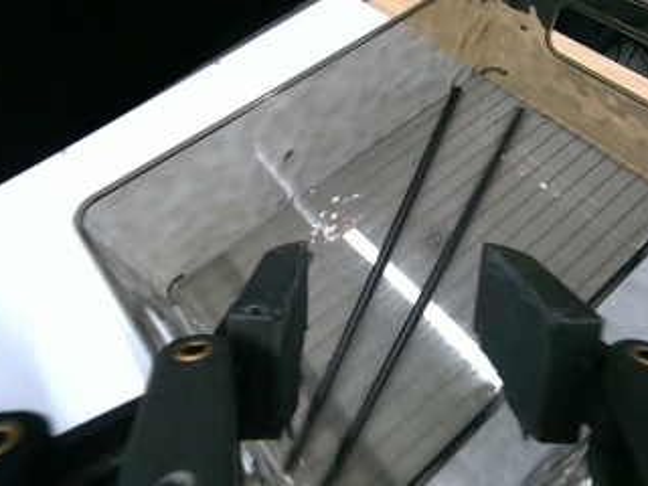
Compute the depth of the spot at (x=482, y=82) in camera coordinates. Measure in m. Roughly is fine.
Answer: 0.28 m
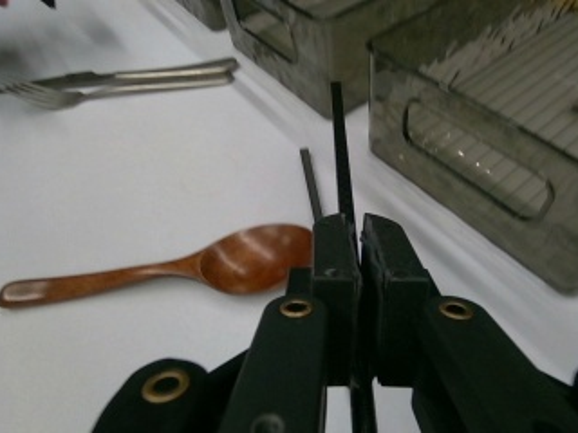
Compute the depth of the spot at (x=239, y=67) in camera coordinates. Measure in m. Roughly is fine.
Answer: 0.34 m
